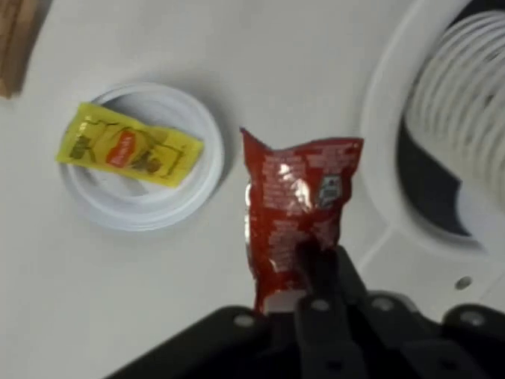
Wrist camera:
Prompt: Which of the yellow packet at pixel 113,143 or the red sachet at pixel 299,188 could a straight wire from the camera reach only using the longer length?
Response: the yellow packet

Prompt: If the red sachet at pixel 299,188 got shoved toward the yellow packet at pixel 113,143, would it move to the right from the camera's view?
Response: no

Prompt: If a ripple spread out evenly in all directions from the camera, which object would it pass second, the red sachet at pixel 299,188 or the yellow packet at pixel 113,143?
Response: the yellow packet

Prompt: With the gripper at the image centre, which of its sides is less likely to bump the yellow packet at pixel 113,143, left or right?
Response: right

